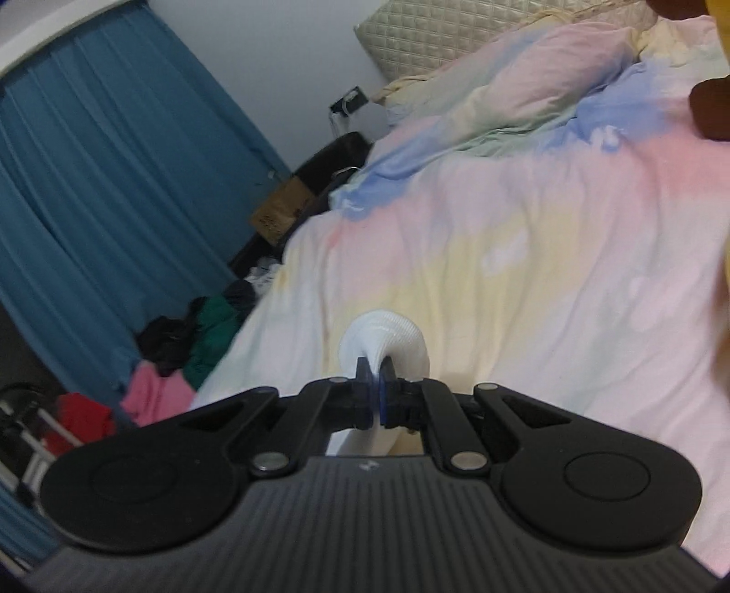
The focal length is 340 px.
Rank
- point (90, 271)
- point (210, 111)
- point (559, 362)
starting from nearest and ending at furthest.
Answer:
point (559, 362)
point (90, 271)
point (210, 111)

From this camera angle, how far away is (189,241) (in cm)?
154.1

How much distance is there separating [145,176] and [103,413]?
115.5cm

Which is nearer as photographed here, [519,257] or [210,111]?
[519,257]

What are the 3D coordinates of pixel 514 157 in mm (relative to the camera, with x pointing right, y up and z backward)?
(201, 186, -420)

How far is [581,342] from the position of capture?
8.08 inches

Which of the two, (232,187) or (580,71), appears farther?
(232,187)

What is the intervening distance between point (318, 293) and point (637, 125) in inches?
20.41

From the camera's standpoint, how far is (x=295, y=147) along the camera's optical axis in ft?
5.587

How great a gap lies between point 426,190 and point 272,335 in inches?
13.08

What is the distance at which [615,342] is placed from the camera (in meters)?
0.185

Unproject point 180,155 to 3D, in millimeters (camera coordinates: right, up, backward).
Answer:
(-1016, 719, -1503)

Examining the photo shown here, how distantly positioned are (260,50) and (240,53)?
0.150 metres

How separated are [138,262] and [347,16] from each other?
1457 millimetres

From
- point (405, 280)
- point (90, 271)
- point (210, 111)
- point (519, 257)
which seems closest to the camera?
point (519, 257)

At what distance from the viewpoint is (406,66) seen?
0.993 metres

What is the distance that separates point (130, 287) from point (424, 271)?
157.2cm

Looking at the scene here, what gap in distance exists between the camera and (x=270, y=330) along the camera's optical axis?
53.8cm

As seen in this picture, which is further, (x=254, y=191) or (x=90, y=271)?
(x=254, y=191)

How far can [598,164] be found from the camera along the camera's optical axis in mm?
303

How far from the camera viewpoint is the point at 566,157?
1.140 feet

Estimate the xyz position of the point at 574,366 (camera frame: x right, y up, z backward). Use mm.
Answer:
(139, -52, -198)

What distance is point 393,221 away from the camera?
0.519m
